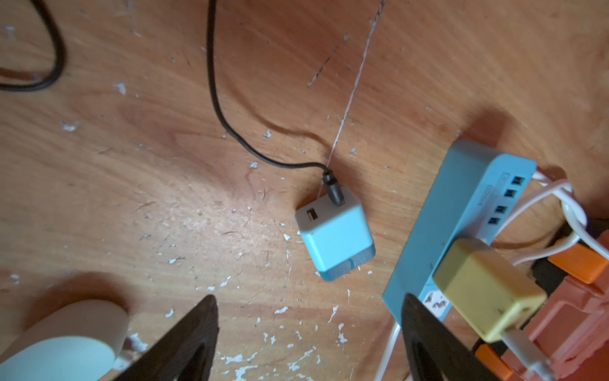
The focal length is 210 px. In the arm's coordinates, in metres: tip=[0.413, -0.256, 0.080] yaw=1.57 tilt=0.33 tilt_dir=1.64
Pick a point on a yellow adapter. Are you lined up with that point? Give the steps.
Yellow adapter: at (493, 295)
Spot straight below the gripper: (280, 226)
Gap right in the image ~ 0.112 m
Gap up in the image ~ -0.026 m
Image right, in the arm's axes = (cos(yaw), sin(yaw)) = (cos(1.57), sin(1.57)) = (0.001, 1.000)
Image up, in the arm's axes = (-sin(yaw), cos(yaw)) = (-1.000, 0.001)
Move = gap right * image right + gap up * image up = 0.112 * (0.001, 1.000) + (-0.026) * (-1.000, 0.001) = (0.026, 0.112) m
Goal = tip + move = (0.413, -0.256) + (0.026, 0.112) = (0.439, -0.144) m
Length of the move = sqrt(0.026**2 + 0.112**2) = 0.115 m
Lined up (within 0.02 m)? 0.115 >= 0.02, so no
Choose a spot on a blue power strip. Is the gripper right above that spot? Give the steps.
Blue power strip: at (483, 177)
Spot straight below the gripper: (280, 226)
Gap right in the image ~ 0.129 m
Gap up in the image ~ 0.029 m
Image right, in the arm's axes = (cos(yaw), sin(yaw)) = (cos(1.57), sin(1.57)) = (0.001, 1.000)
Image up, in the arm's axes = (-sin(yaw), cos(yaw)) = (-1.000, 0.001)
Move = gap right * image right + gap up * image up = 0.129 * (0.001, 1.000) + 0.029 * (-1.000, 0.001) = (-0.029, 0.129) m
Goal = tip + move = (0.413, -0.256) + (-0.029, 0.129) = (0.384, -0.127) m
Length of the move = sqrt((-0.029)**2 + 0.129**2) = 0.132 m
Lined up (within 0.02 m)? 0.132 >= 0.02, so no
